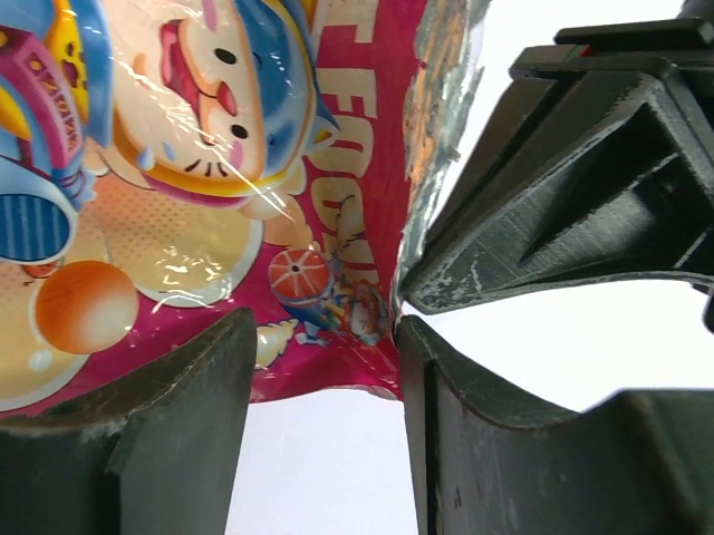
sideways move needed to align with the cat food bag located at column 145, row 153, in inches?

Left by 2.0 in

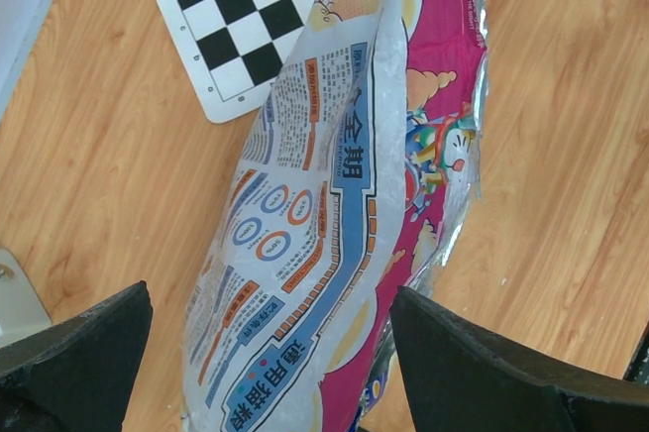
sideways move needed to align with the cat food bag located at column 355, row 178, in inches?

Right by 1.6 in

